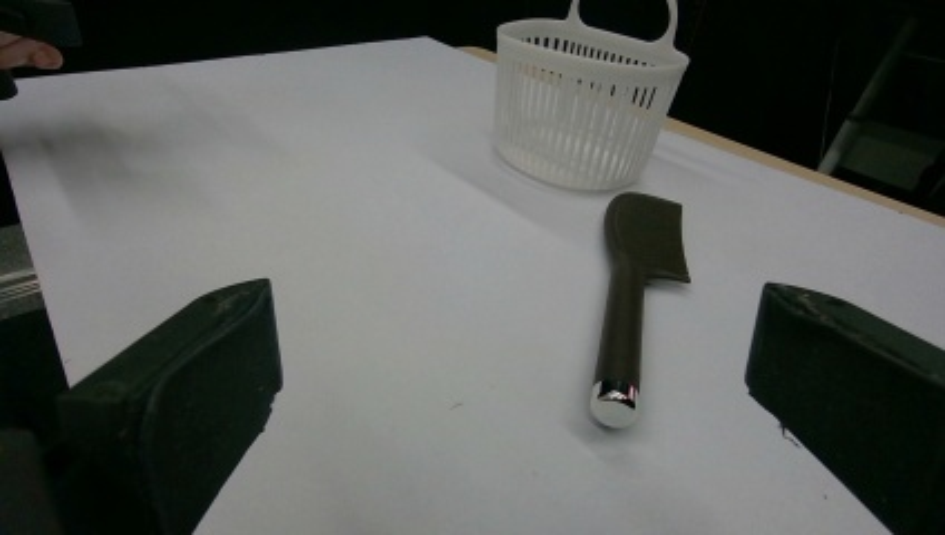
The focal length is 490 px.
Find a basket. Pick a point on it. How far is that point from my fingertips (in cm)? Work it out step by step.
Where the fingertips would meet: pixel (510, 295), depth ~ 11.2 cm
Basket: pixel (585, 81), depth ~ 30.8 cm
Forward = object depth - fingertip depth = 30.8 - 11.2 = 19.6 cm
Right of the fingertips ~ 6.3 cm
Down from the fingertips ~ -12.5 cm
Straight-line distance = sqrt(forward**2 + right**2 + down**2) = sqrt(19.6**2 + 6.3**2 + (-12.5)**2) = 24.1 cm
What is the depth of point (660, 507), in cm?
17.6
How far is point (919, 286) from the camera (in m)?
0.301
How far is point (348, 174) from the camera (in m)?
0.358
